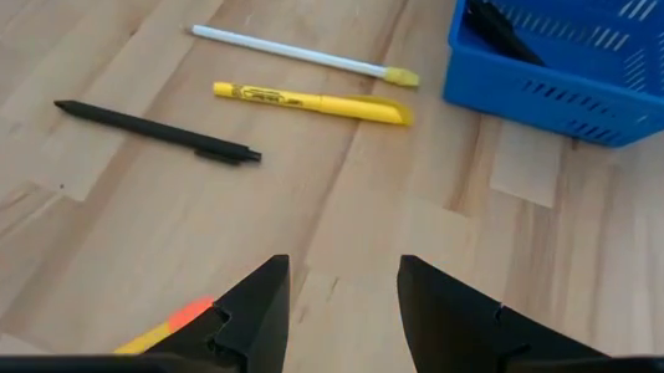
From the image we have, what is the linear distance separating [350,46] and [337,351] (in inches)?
8.58

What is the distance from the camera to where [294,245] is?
0.234m

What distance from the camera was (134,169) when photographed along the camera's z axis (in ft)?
0.811

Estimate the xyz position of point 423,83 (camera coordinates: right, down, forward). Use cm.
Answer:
(6.6, -7.4, 30.0)

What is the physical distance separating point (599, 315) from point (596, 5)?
221 mm

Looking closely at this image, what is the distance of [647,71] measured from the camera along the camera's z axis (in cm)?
29.2

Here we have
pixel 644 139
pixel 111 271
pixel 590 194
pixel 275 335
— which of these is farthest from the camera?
pixel 644 139

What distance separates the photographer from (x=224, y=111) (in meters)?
0.274

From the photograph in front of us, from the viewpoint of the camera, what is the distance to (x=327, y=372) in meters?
0.204

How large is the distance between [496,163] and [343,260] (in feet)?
0.408

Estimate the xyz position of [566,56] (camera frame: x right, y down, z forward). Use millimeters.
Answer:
(178, -99, 320)

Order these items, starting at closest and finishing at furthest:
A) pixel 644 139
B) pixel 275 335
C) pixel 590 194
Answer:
1. pixel 275 335
2. pixel 590 194
3. pixel 644 139

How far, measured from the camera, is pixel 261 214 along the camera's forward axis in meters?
0.241

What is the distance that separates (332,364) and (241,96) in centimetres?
18.0

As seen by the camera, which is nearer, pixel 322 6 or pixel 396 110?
pixel 396 110

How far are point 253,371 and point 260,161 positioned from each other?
0.201 metres

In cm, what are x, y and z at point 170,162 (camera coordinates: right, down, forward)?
(-10.3, -1.5, 25.2)

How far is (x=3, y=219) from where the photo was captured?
225 mm

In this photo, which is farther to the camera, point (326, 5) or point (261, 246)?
point (326, 5)

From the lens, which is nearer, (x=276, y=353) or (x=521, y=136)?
(x=276, y=353)

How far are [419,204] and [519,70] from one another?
9.6cm

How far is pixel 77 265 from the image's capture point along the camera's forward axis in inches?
8.52

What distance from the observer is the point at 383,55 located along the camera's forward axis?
1.017ft
